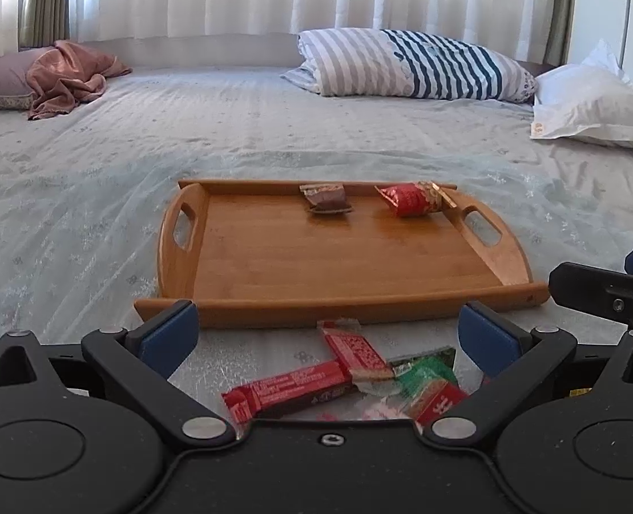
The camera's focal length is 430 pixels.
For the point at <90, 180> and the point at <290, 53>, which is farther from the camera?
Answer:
The point at <290, 53>
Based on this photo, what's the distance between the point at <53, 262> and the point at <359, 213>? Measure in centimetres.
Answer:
35 cm
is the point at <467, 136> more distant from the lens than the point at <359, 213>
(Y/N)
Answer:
Y
